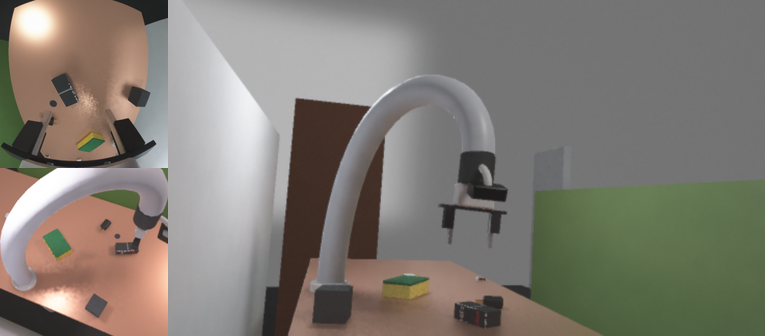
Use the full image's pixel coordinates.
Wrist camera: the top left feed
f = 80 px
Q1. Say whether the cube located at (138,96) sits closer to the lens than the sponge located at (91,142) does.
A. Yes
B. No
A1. A.

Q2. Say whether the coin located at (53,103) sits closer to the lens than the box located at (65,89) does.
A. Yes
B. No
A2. B.

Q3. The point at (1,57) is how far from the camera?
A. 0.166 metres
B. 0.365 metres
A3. B.

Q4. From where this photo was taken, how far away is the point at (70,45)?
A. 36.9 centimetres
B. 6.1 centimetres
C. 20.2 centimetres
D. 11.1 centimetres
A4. C.

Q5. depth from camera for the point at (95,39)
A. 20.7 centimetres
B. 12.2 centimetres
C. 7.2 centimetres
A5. A.

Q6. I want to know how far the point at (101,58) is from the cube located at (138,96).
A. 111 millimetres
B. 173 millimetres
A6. B.

